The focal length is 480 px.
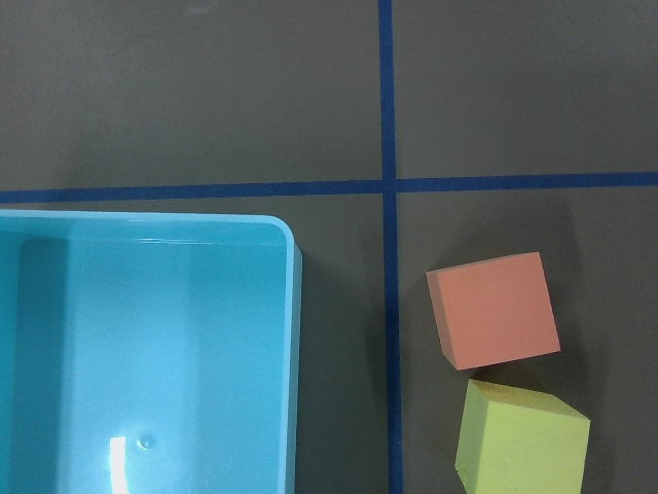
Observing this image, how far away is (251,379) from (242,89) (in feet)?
0.713

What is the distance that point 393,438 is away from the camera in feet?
1.129

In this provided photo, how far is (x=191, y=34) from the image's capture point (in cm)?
36.7

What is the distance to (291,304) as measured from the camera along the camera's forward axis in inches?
10.18

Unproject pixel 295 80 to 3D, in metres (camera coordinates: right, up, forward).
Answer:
(-0.025, 0.127, 0.359)

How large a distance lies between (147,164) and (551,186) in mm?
300

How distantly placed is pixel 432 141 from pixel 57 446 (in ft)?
1.187

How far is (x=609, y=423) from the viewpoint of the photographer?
33.4cm

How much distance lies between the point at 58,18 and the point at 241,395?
0.328 m

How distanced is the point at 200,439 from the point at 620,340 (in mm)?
309

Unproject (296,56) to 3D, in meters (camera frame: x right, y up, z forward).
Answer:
(-0.024, 0.146, 0.360)

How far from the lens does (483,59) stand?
0.350m

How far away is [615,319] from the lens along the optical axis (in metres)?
0.336

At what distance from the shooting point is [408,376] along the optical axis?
13.58 inches

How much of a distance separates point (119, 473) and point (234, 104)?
29.0 centimetres

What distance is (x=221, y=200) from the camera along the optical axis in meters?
0.361

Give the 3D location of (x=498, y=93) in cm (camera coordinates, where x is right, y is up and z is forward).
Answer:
(12.3, 11.4, 34.8)

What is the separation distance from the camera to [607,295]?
33.7 cm
